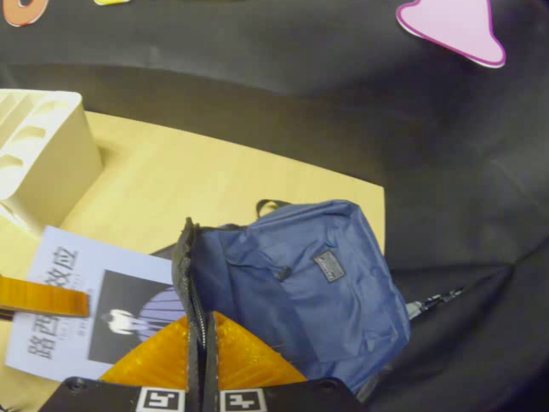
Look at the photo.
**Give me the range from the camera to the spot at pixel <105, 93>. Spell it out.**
twenty-one inches

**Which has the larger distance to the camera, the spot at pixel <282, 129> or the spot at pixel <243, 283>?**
the spot at pixel <282, 129>

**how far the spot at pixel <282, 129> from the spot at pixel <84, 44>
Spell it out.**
twenty inches

